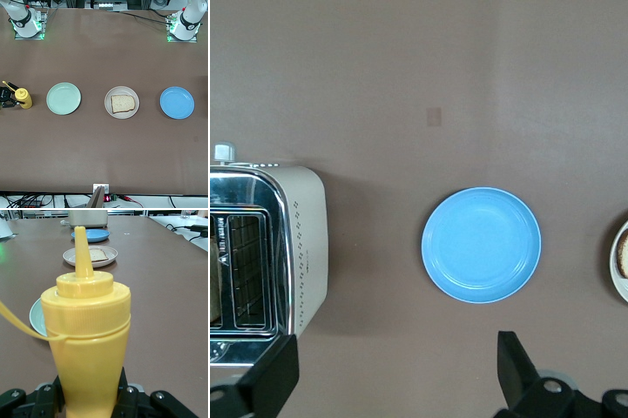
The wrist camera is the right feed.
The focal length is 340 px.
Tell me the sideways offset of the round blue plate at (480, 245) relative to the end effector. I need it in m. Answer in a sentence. To be in line with the round blue plate at (480, 245), the fingertips should slide 0.11 m to the right.
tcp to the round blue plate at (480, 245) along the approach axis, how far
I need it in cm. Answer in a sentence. Along the tool axis, the round blue plate at (480, 245) sits beyond the tool tip by 41 cm.
